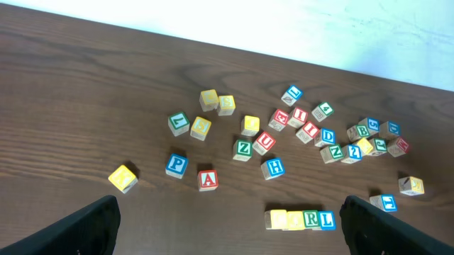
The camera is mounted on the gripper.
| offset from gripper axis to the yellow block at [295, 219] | right 4.5 in, down 9.5 in |
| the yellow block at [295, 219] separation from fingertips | 13.5 in |
